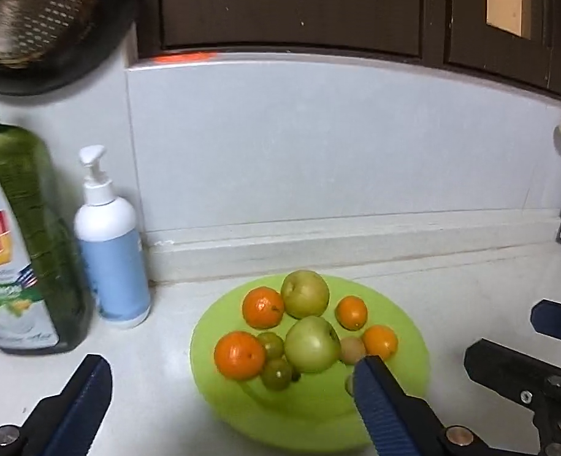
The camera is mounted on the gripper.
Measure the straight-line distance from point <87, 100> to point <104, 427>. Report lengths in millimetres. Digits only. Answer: 310
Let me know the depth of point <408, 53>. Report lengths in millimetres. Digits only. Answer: 459
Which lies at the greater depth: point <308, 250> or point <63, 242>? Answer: point <308, 250>
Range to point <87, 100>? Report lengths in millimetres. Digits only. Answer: 330
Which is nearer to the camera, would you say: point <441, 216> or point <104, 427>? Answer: point <104, 427>
